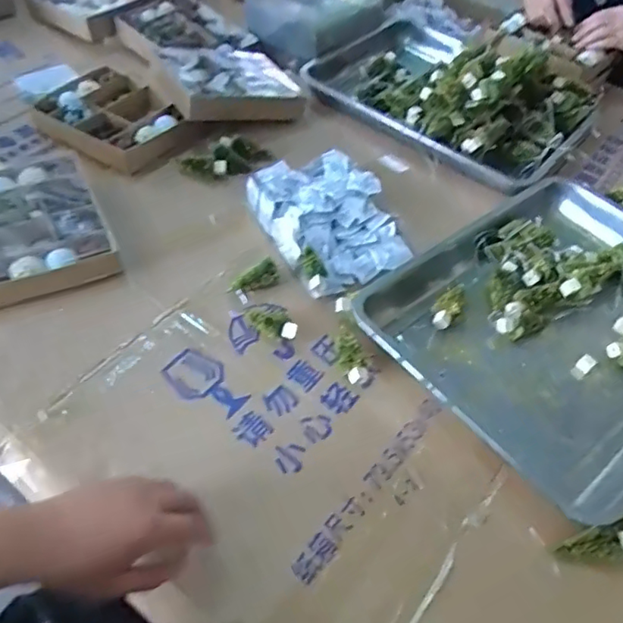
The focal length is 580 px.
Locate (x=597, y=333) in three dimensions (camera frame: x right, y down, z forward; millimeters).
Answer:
(366, 29, 740)

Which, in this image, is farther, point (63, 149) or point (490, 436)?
point (63, 149)

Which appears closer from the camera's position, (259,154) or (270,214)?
(270,214)

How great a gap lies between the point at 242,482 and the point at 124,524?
0.493ft

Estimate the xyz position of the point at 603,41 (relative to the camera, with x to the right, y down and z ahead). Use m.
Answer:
(0.524, -0.485, 1.039)

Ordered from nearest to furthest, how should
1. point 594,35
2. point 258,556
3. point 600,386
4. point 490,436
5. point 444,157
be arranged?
point 258,556 → point 490,436 → point 600,386 → point 444,157 → point 594,35

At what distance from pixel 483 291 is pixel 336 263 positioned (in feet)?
0.674

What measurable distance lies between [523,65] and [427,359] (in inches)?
20.32

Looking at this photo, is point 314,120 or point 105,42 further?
point 105,42

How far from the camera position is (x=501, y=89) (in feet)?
2.819

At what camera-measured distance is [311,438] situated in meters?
0.612

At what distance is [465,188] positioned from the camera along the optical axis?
894mm

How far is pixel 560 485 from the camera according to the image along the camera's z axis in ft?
1.886

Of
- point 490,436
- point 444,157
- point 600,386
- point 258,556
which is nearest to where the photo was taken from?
point 258,556

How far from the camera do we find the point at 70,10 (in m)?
1.078

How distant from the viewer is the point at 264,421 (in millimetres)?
624

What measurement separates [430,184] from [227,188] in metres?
0.317

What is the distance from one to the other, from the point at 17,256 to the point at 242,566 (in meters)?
0.448

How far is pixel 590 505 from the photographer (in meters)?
0.550

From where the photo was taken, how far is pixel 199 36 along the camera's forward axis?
1.051 m

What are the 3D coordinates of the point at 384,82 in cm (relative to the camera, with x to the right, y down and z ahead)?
(13.3, -41.6, 105.1)

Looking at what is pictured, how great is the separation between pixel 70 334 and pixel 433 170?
0.583 meters

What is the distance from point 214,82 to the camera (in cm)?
90.0
